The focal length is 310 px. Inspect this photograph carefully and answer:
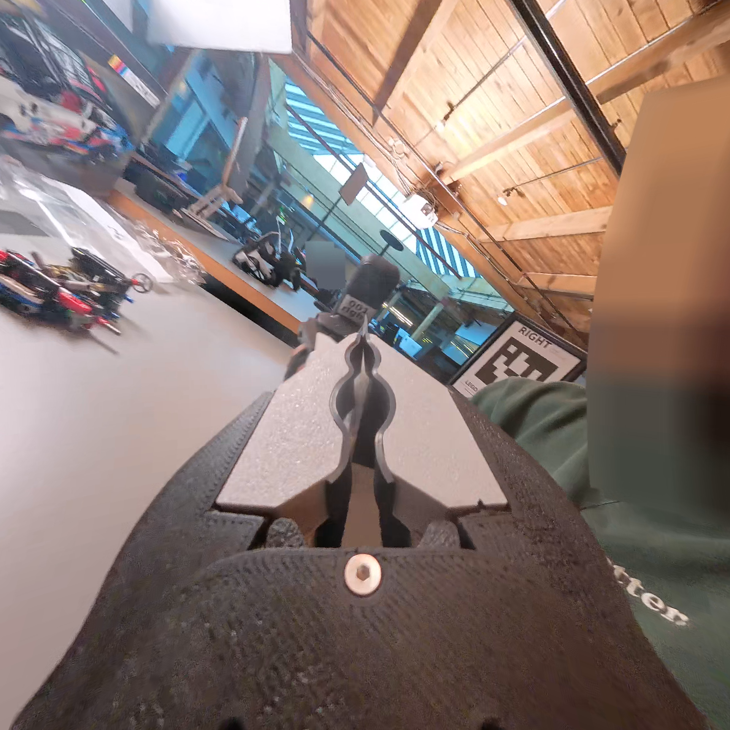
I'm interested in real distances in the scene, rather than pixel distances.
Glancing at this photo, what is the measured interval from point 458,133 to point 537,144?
114.2 cm

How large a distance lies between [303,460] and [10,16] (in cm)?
60.0

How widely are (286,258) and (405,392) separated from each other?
964mm

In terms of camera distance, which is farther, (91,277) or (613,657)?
(91,277)

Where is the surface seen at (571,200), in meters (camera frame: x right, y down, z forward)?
(2.443, -1.948, 3.628)

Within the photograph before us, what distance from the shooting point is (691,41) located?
1692 millimetres

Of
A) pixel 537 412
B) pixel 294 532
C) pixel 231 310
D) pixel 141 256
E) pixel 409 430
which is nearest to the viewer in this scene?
pixel 294 532

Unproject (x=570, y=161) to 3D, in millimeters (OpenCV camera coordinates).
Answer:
(2134, -2118, 3187)

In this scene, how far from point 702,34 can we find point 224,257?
2780 millimetres

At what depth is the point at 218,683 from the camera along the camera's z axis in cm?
3.9

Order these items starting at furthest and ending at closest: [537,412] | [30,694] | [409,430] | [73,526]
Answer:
[537,412] → [73,526] → [30,694] → [409,430]

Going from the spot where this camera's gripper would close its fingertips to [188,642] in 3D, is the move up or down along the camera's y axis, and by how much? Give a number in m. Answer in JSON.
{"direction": "down", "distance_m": 0.053}

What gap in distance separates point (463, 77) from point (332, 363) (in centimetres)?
445.6

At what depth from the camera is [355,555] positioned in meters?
0.053

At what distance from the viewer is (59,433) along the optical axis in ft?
0.630

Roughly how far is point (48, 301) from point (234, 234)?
517.2 centimetres

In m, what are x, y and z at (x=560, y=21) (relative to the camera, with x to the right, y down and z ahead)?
(1.425, -2.500, 2.227)

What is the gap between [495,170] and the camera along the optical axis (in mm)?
4071

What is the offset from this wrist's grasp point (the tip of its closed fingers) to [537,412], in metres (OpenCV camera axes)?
(0.234, 0.079, 0.263)

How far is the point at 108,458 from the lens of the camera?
19.9 centimetres

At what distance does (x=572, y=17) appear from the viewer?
85.06 inches

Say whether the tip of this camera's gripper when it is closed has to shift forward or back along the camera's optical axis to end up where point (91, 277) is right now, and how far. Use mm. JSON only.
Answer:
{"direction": "forward", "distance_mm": 172}

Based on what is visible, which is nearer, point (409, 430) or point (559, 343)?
point (409, 430)

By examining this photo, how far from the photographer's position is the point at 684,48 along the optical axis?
5.647 feet

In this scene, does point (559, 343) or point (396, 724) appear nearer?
point (396, 724)

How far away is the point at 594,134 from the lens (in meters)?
2.284

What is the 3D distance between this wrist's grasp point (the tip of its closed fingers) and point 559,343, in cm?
82.6
